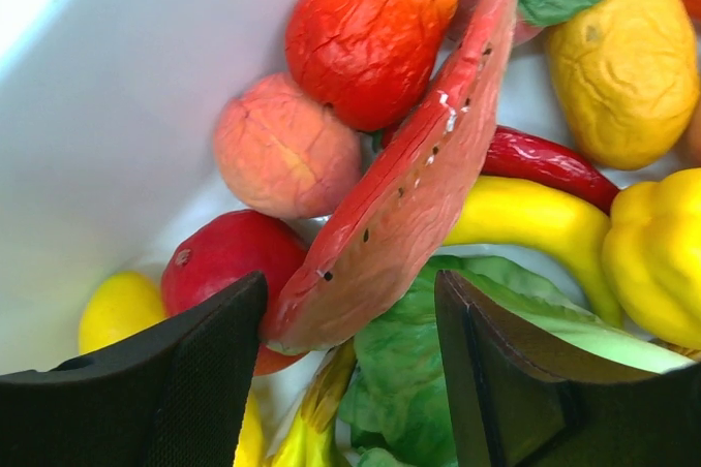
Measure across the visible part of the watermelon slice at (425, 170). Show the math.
Real size ≈ 13.4 cm
Edges: (301, 351), (510, 49)
Size in the image = √((510 - 301)² + (351 - 49)²) = 367 px
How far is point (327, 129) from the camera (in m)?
0.183
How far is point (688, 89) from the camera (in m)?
0.177
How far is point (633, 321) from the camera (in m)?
0.206
